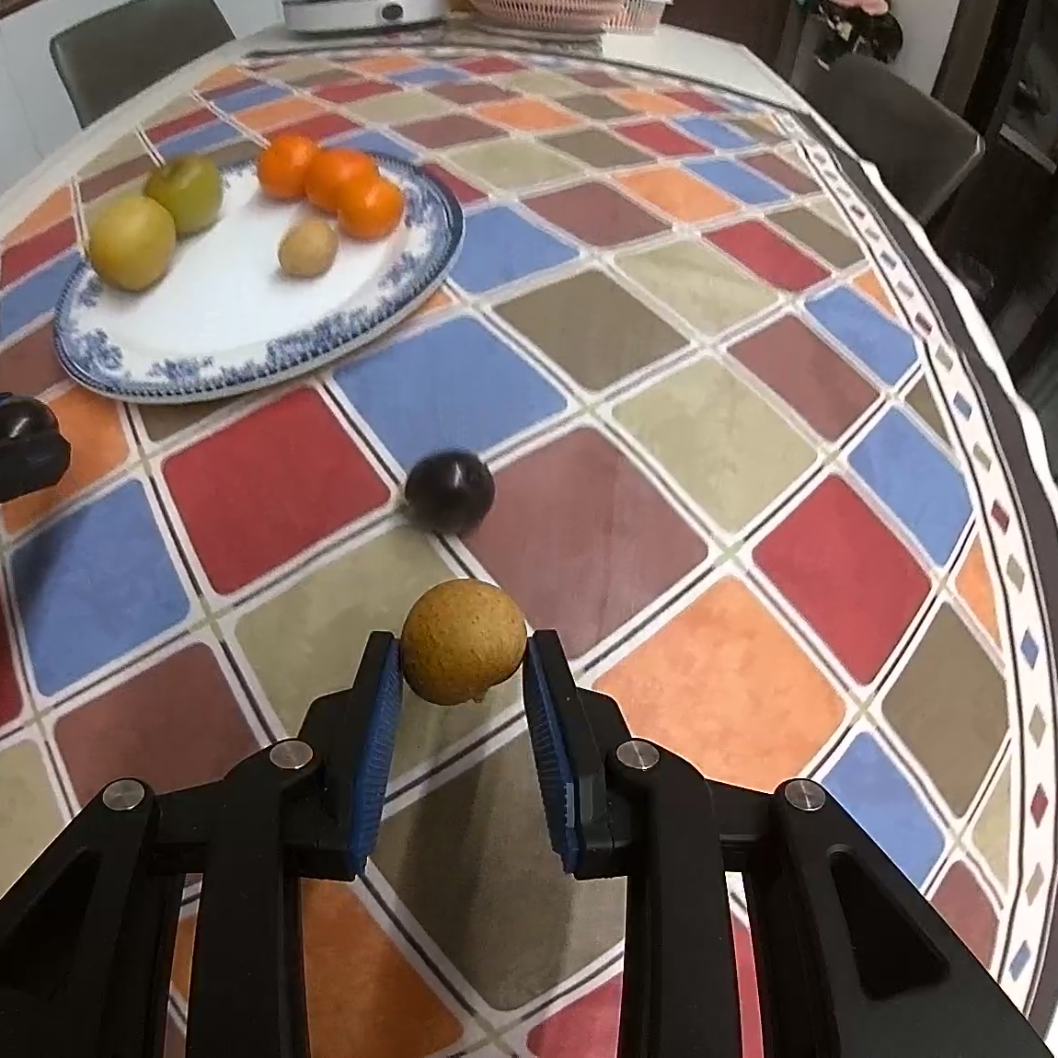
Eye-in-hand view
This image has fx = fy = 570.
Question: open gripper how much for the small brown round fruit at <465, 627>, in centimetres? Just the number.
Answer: 2.6

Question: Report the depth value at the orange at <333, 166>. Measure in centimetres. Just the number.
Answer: 25.9

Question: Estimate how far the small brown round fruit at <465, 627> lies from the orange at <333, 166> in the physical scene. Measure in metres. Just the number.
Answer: 0.259

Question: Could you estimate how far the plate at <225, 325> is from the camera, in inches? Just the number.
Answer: 9.1

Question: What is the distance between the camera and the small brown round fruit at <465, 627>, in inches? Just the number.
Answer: 4.3

